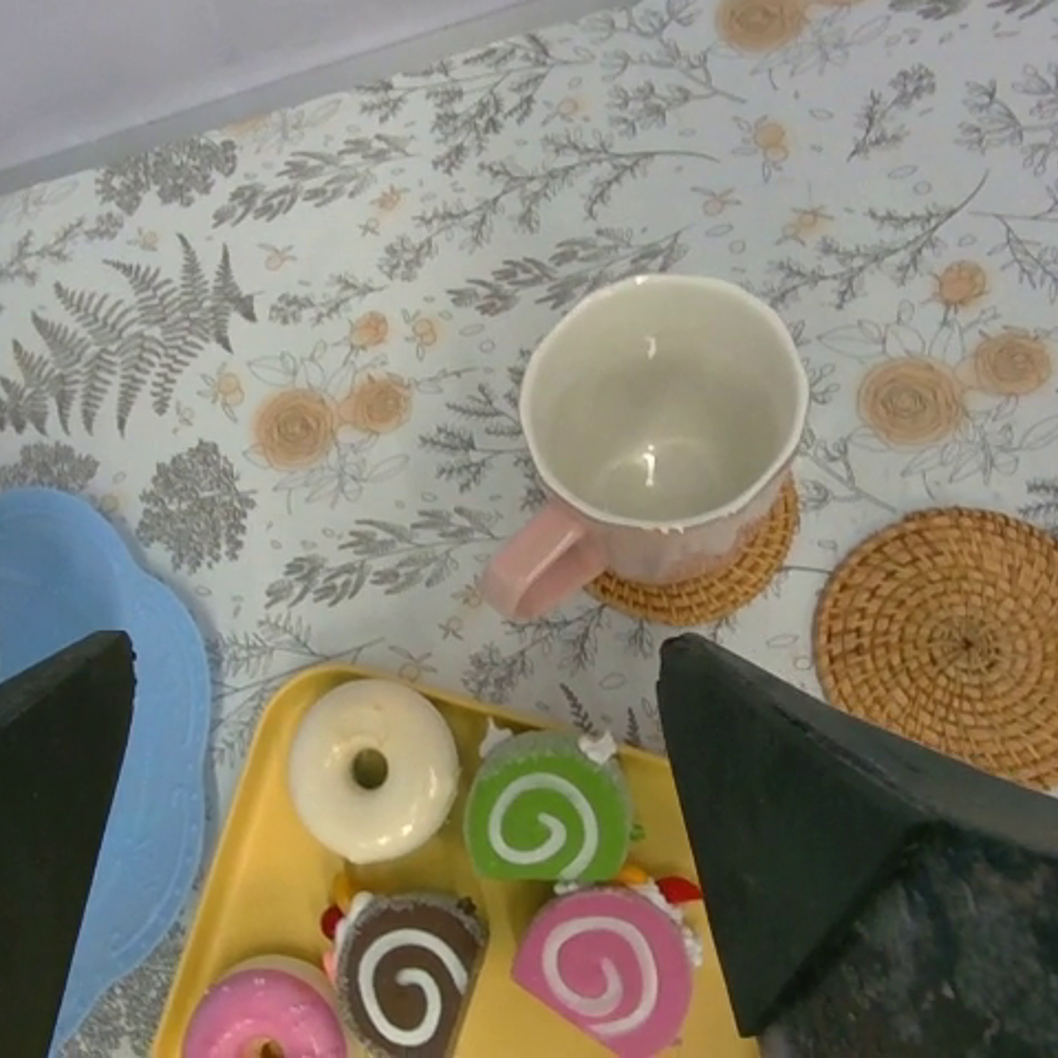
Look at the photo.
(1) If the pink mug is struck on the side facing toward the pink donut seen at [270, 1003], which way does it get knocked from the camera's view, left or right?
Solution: right
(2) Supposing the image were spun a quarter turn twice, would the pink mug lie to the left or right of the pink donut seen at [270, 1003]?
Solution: left
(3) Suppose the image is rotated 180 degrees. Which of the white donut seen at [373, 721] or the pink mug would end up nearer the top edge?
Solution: the white donut
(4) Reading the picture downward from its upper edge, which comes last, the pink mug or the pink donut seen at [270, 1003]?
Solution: the pink donut
